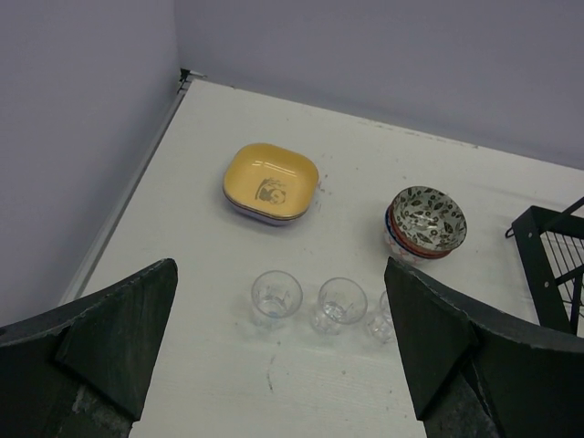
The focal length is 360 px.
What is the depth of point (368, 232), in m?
0.61
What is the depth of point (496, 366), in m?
0.07
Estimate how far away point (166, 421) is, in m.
0.40
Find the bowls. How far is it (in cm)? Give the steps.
Pixel: (426, 222)
Opposite edges: (386, 229), (464, 216)
Size in the image = sqrt((464 - 386)^2 + (229 - 216)^2) = 79 px
True size ≈ 12.4 cm
Distance from the camera = focal length * true size / size in the image = 360 * 12.4 / 79 = 56.5 cm
